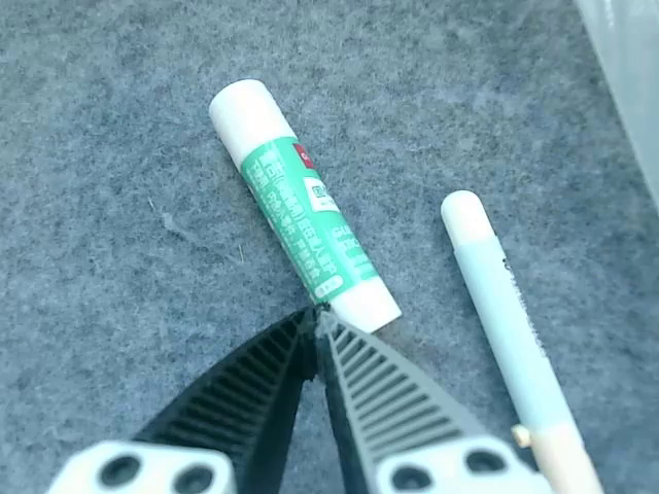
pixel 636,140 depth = 0.128 m
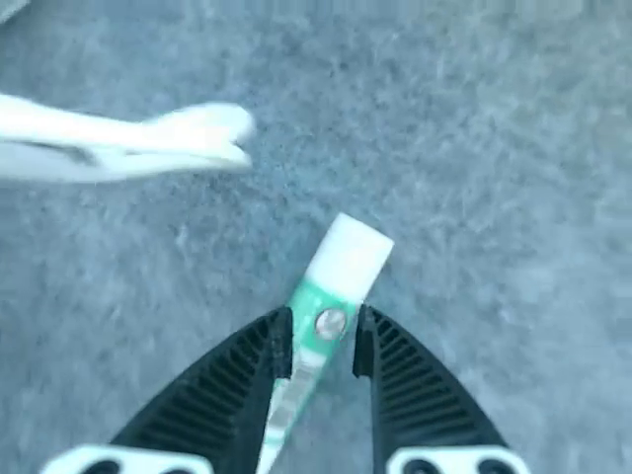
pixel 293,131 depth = 0.159 m
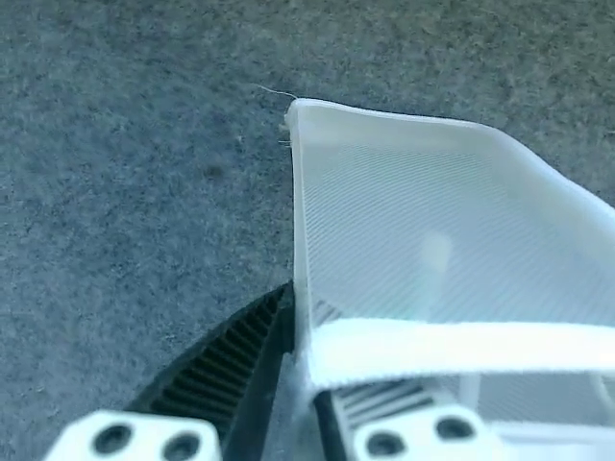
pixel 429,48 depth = 0.306 m
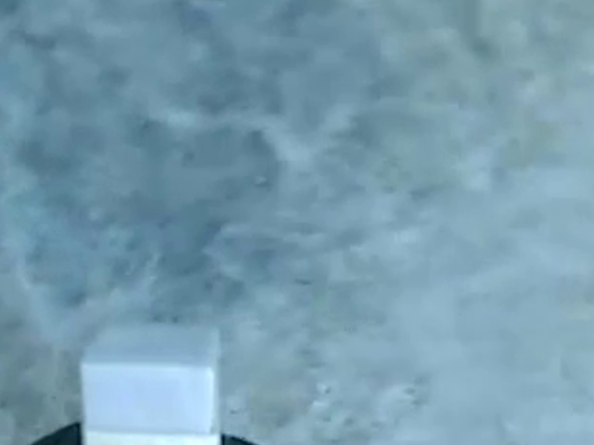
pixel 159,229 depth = 0.144 m
